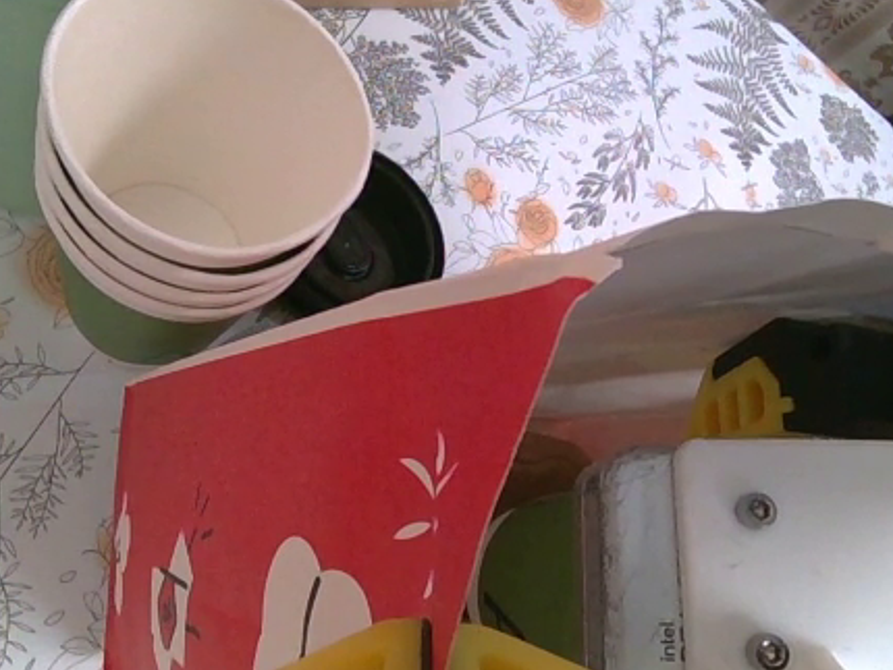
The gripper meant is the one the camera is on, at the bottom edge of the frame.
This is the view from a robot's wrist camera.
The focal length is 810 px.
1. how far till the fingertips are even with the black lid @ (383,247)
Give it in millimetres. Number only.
307
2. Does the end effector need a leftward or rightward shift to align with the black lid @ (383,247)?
left
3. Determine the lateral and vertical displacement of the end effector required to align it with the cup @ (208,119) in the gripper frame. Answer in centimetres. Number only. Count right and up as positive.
[-7.4, 2.8]
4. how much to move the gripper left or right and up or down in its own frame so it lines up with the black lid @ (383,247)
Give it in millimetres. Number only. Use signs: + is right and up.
[-19, -46]
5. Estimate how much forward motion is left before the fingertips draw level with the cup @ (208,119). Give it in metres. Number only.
0.217
